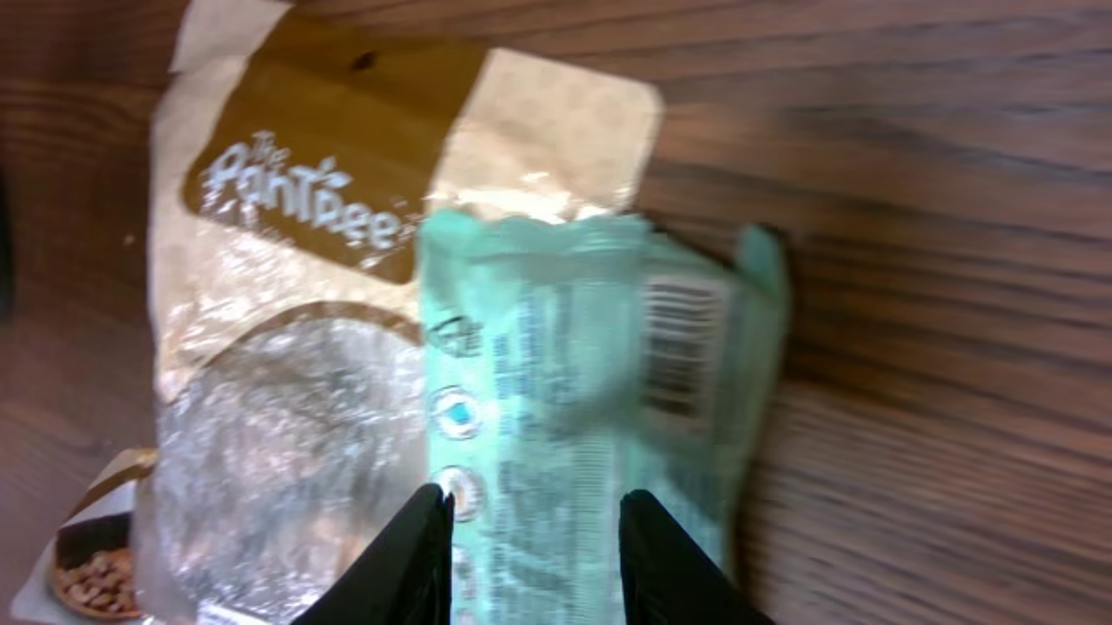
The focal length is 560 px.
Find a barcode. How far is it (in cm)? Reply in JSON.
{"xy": [685, 301], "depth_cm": 10.6}
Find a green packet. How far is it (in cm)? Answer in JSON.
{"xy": [603, 339], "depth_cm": 10.9}
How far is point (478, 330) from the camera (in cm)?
11.9
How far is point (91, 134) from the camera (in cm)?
23.1
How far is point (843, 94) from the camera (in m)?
0.11
